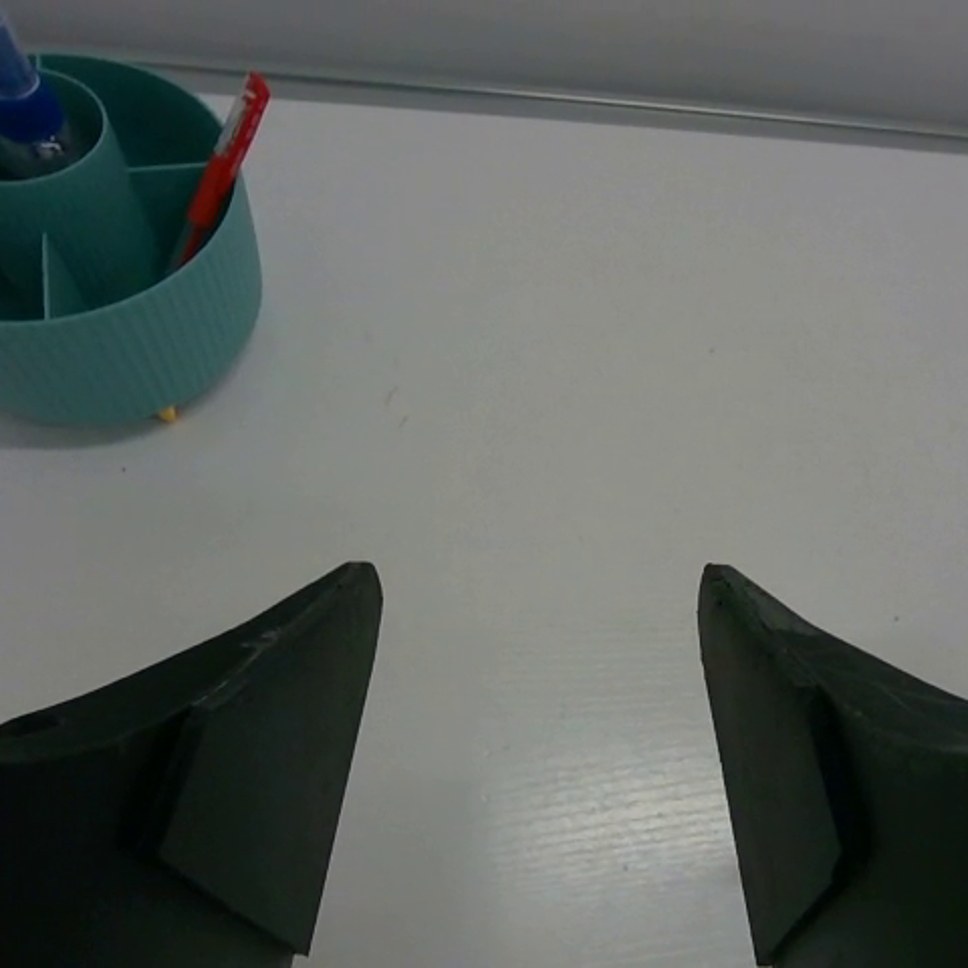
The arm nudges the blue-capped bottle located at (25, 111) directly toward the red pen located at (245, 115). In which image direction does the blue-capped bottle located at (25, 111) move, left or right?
Right.
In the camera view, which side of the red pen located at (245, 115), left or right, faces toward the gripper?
Right.
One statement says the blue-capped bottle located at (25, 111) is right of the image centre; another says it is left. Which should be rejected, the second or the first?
The first.
